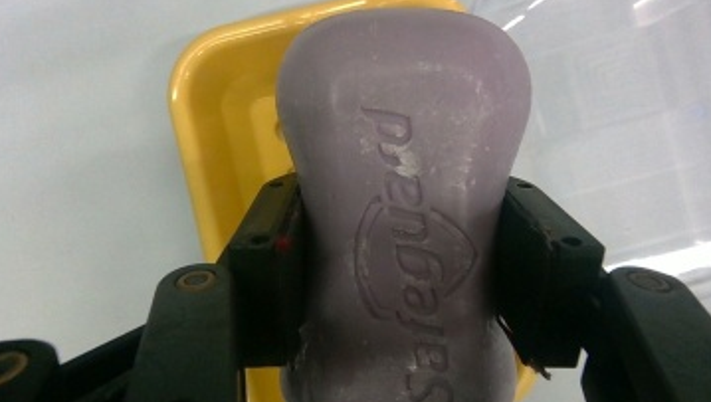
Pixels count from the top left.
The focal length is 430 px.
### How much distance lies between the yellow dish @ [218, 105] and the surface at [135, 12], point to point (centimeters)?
Approximately 5.6 cm.

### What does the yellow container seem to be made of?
Molded plastic

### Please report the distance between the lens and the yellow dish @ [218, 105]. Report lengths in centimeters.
Approximately 13.8 cm.

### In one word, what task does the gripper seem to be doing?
Grasping

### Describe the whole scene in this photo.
A black two-jaw gripper holds a purplish bar of soap with the word Safeguard pressed into it. Behind the bar is a yellow tray-like dish on a pale surface. Clear, shiny plastic is visible on the right side.

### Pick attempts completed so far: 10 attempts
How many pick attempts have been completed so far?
10 attempts

